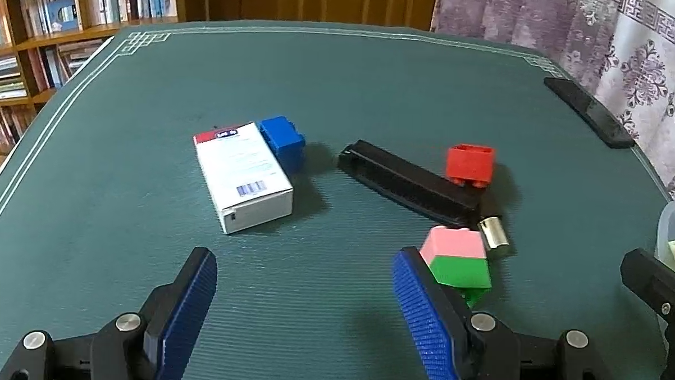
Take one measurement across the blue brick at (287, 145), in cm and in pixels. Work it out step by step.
Physical size ~ 4.2 cm
Edges: (271, 118), (302, 168)
Apparent size = sqrt((302 - 271)**2 + (168 - 118)**2) = 59 px
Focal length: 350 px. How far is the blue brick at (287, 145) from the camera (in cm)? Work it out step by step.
Depth = focal length * physical size / apparent size = 350 * 4.2 / 59 = 24.9 cm
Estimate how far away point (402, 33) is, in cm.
50.0
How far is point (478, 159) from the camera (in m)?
0.20
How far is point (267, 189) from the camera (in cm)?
20.8
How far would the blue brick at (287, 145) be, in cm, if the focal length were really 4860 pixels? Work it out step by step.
Depth = focal length * physical size / apparent size = 4860 * 4.2 / 59 = 346.0 cm
